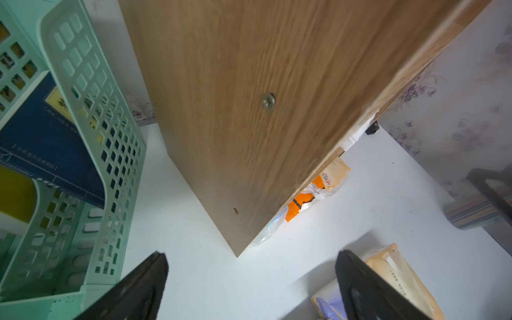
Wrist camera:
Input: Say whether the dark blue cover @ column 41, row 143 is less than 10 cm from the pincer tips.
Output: No
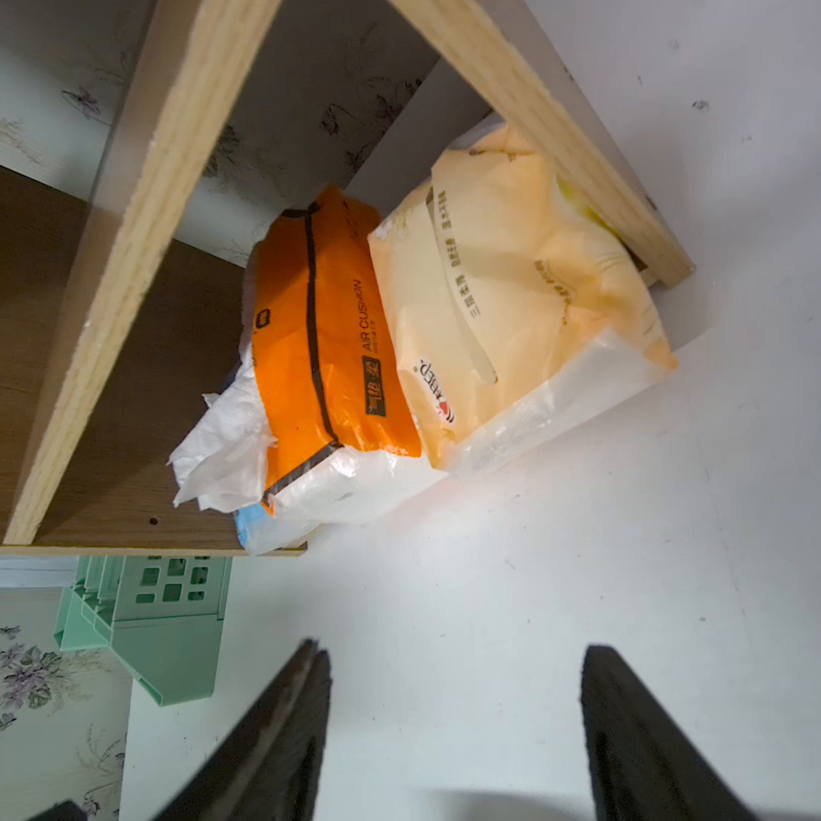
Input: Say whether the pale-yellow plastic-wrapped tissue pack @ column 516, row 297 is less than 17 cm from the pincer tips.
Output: Yes
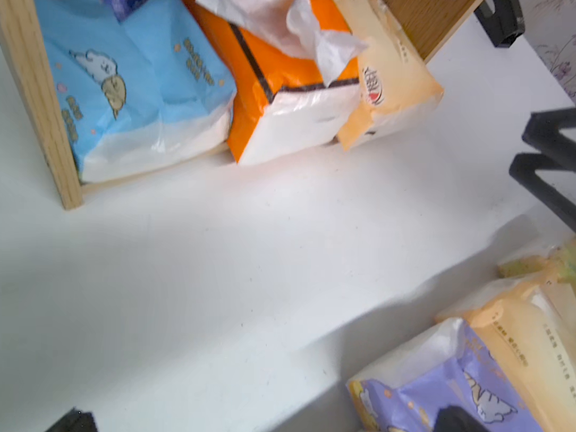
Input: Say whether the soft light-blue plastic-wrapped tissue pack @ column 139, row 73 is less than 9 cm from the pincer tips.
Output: No
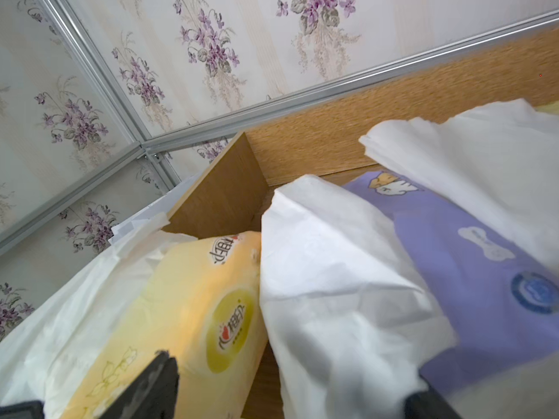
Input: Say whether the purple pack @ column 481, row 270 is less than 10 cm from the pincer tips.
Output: Yes
